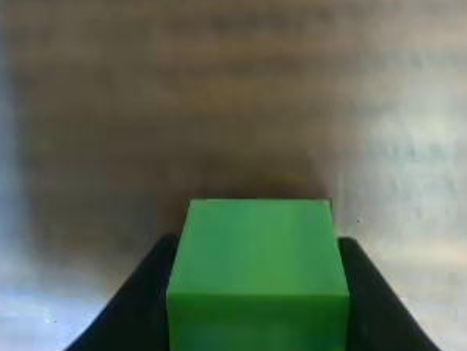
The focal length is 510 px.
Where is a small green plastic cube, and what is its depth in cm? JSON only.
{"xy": [259, 284], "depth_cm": 7.2}
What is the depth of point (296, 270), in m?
0.076
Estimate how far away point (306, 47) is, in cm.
9.4
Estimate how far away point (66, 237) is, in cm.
10.5
